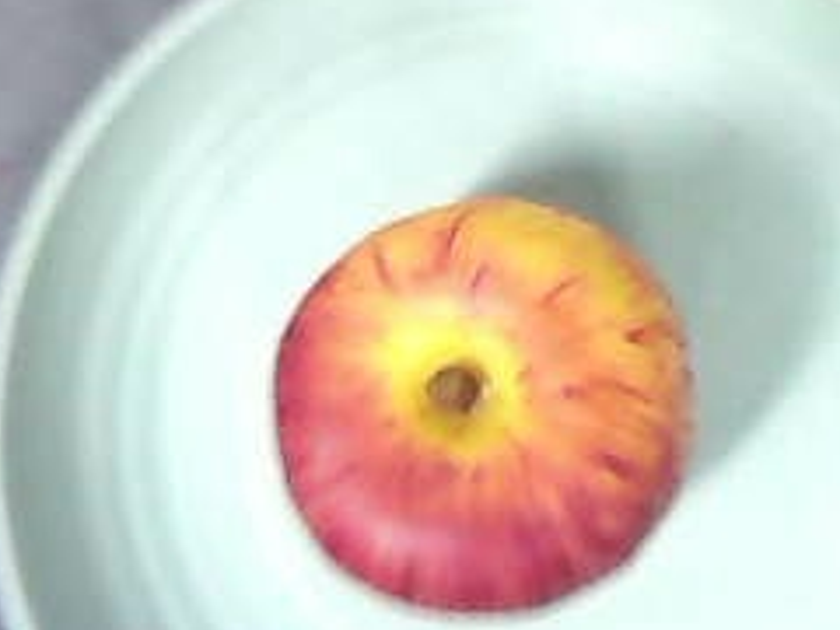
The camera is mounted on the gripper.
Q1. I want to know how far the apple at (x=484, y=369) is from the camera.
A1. In camera coordinates, the apple at (x=484, y=369) has a depth of 24.2cm.

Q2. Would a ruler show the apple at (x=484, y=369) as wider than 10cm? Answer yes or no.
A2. no

